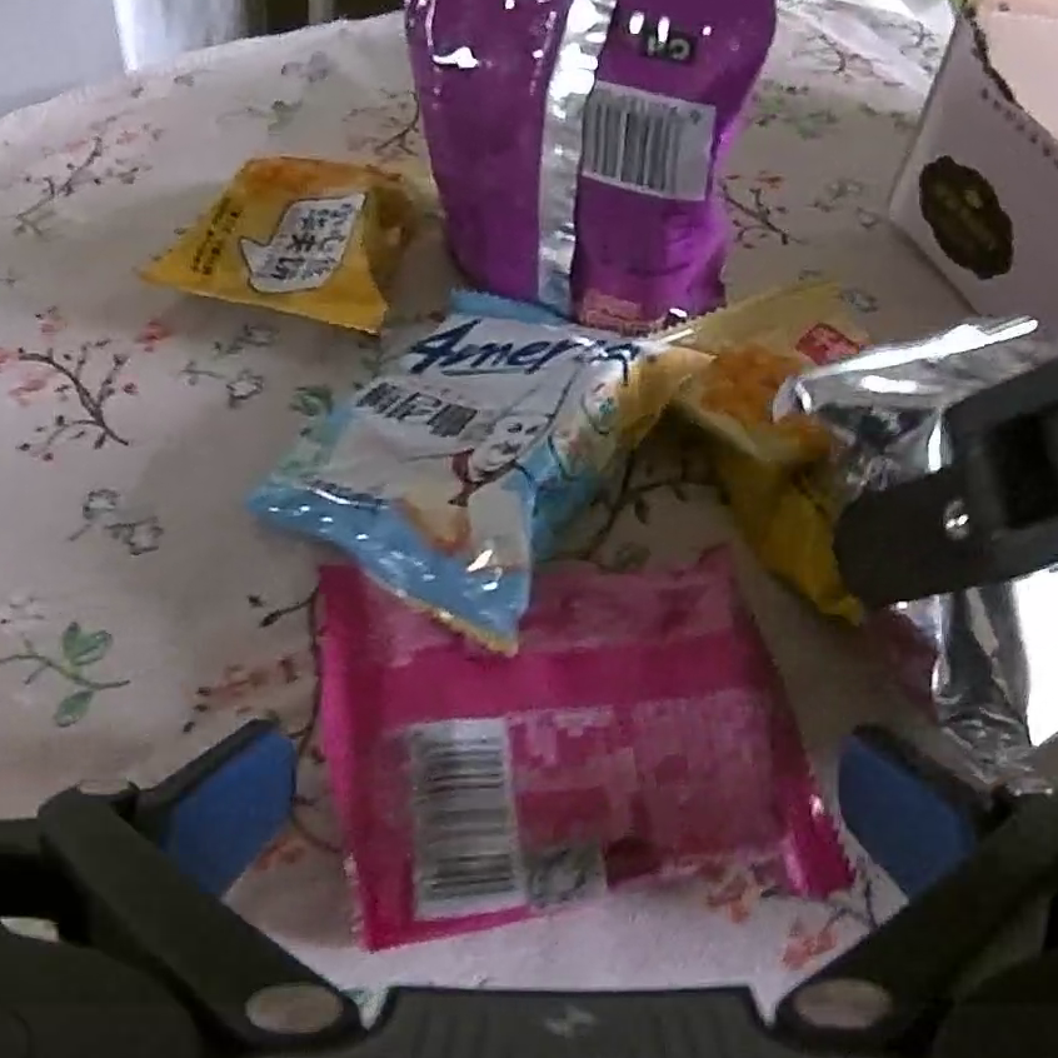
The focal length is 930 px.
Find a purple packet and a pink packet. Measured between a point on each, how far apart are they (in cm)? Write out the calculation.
Purple packet: at (582, 83), depth ≈ 16.9 cm
Pink packet: at (638, 743), depth ≈ 15.3 cm
Offset in the image plane ≈ 12.3 cm
Depth offset = 16.9 − 15.3 = 1.6 cm
Total distance = √(offset in the image plane² + depth offset²) = √(12.3² + 1.6²) = 12.4 cm
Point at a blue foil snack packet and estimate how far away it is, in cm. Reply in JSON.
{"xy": [450, 472], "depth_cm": 16.4}
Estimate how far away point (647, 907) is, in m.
0.149
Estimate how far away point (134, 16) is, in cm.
28.7
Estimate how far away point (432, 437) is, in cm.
17.3
